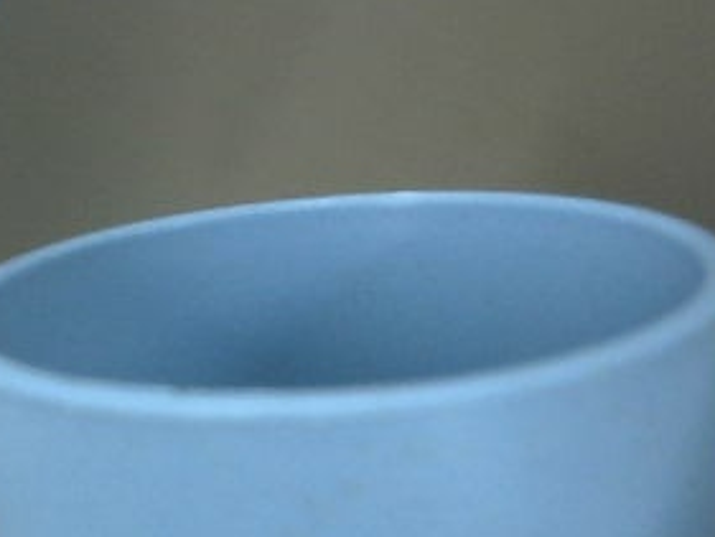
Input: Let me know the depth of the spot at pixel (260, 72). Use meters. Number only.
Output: 0.261
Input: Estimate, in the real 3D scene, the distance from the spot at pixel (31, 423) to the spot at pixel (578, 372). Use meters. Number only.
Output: 0.049
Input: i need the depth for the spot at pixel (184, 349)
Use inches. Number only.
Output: 6.4
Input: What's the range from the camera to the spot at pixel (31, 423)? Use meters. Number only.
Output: 0.102
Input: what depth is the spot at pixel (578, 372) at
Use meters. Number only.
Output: 0.110
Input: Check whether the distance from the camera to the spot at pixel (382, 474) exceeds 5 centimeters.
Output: yes
